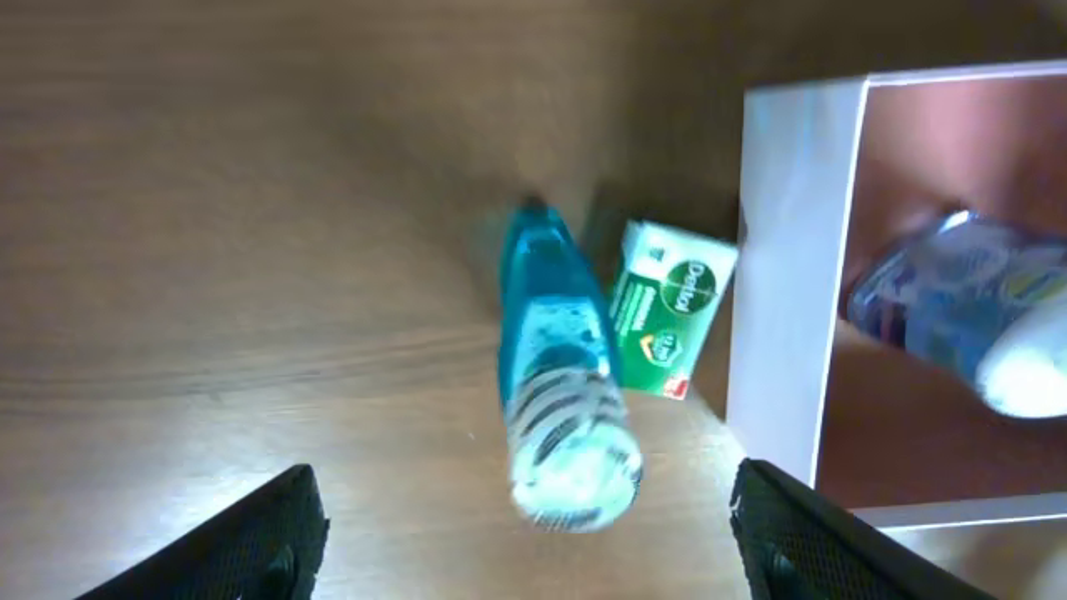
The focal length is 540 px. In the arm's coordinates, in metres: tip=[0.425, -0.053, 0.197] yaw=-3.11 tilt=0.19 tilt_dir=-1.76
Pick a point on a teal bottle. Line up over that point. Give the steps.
Teal bottle: pixel (559, 392)
Spot straight below the gripper: (524, 368)
Gap right in the picture ≈ 0.009 m
Gap up in the picture ≈ -0.001 m
Picture right, in the arm's axes = (cos(yaw), sin(yaw)) = (cos(-3.11), sin(-3.11)) = (-1.000, -0.032)
Picture up, in the arm's axes = (-sin(yaw), cos(yaw)) = (0.032, -1.000)
Move = gap right × picture right + gap up × picture up = 0.009 × (-1.000, -0.032) + (-0.001) × (0.032, -1.000) = (-0.009, 0.001) m
Target = tip + move = (0.425, -0.053) + (-0.009, 0.001) = (0.416, -0.052) m
Length of the move = √((-0.009)² + 0.001²) = 0.009 m
Already lined up (within 0.02 m)? 0.009 < 0.02, so yes
